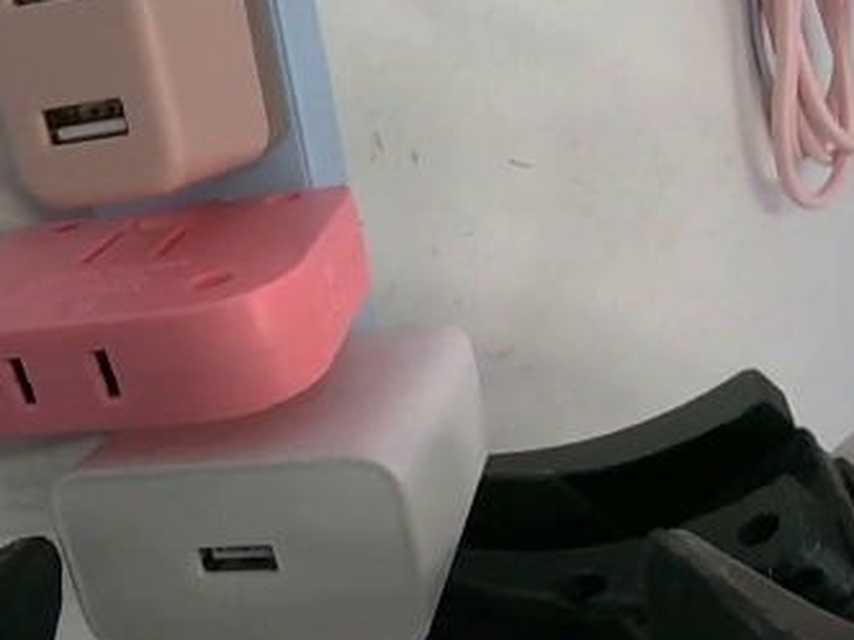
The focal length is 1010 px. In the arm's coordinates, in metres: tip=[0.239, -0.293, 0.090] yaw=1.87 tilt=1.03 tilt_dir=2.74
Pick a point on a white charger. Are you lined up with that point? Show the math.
White charger: pixel (268, 499)
Spot straight below the gripper: (352, 556)
Error right in the picture ≈ -0.015 m
Error up in the picture ≈ 0.011 m
Picture right, in the arm's axes = (cos(yaw), sin(yaw)) = (cos(1.87), sin(1.87)) = (-0.295, 0.956)
Picture up, in the arm's axes = (-sin(yaw), cos(yaw)) = (-0.956, -0.295)
Move = error right × picture right + error up × picture up = -0.015 × (-0.295, 0.956) + 0.011 × (-0.956, -0.295) = (-0.006, -0.018) m
Target = tip + move = (0.239, -0.293) + (-0.006, -0.018) = (0.233, -0.311) m
Length of the move = √((-0.006)² + (-0.018)²) = 0.019 m
Lined up (within 0.02 m)? 0.019 < 0.02, so yes
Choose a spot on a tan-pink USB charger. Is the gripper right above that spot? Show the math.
Tan-pink USB charger: pixel (117, 37)
Spot straight below the gripper: (352, 556)
Error right in the picture ≈ -0.027 m
Error up in the picture ≈ 0.072 m
Picture right, in the arm's axes = (cos(yaw), sin(yaw)) = (cos(1.87), sin(1.87)) = (-0.295, 0.956)
Picture up, in the arm's axes = (-sin(yaw), cos(yaw)) = (-0.956, -0.295)
Move = error right × picture right + error up × picture up = -0.027 × (-0.295, 0.956) + 0.072 × (-0.956, -0.295) = (-0.061, -0.047) m
Target = tip + move = (0.239, -0.293) + (-0.061, -0.047) = (0.178, -0.340) m
Length of the move = √((-0.061)² + (-0.047)²) = 0.077 m
Lined up (within 0.02 m)? 0.077 ≥ 0.02, so no
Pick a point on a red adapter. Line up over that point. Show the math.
Red adapter: pixel (122, 312)
Spot straight below the gripper: (352, 556)
Error right in the picture ≈ -0.030 m
Error up in the picture ≈ 0.036 m
Picture right, in the arm's axes = (cos(yaw), sin(yaw)) = (cos(1.87), sin(1.87)) = (-0.295, 0.956)
Picture up, in the arm's axes = (-sin(yaw), cos(yaw)) = (-0.956, -0.295)
Move = error right × picture right + error up × picture up = -0.030 × (-0.295, 0.956) + 0.036 × (-0.956, -0.295) = (-0.026, -0.039) m
Target = tip + move = (0.239, -0.293) + (-0.026, -0.039) = (0.213, -0.332) m
Length of the move = √((-0.026)² + (-0.039)²) = 0.047 m
Lined up to begin with (within 0.02 m)? 0.047 ≥ 0.02, so no
